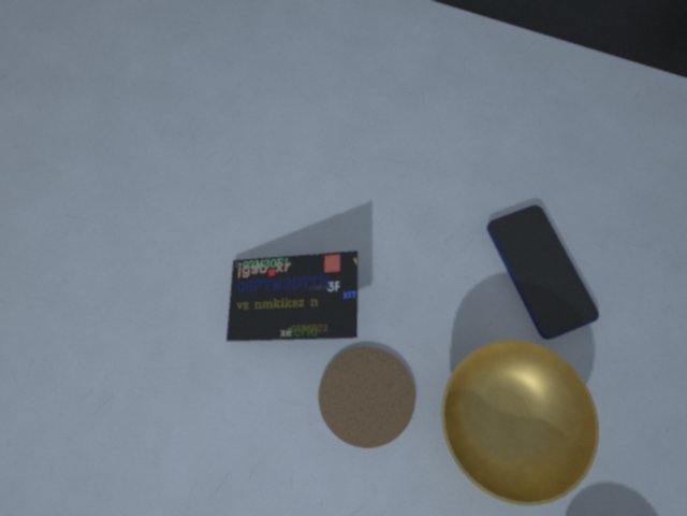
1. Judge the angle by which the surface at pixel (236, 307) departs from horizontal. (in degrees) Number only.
17
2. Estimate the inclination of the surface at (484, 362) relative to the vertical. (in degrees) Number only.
38
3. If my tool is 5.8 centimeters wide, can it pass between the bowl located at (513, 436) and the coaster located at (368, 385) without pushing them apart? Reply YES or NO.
NO
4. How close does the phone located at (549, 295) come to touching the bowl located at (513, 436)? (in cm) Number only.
3.7
